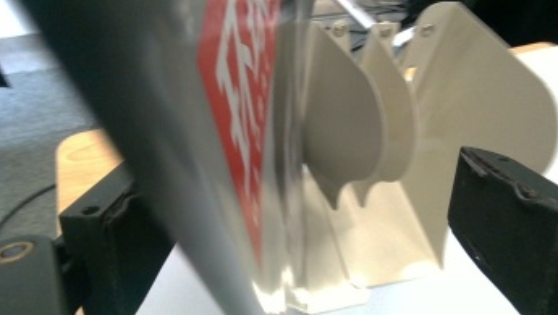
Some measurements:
The spot at pixel 367,202 or the spot at pixel 432,314: which one is nearer the camera? the spot at pixel 432,314
What distance is the cream rack at 437,139 from the camera at? Round it. around 28 cm
Give me the depth of the spot at pixel 325,113. Round it. around 26 cm
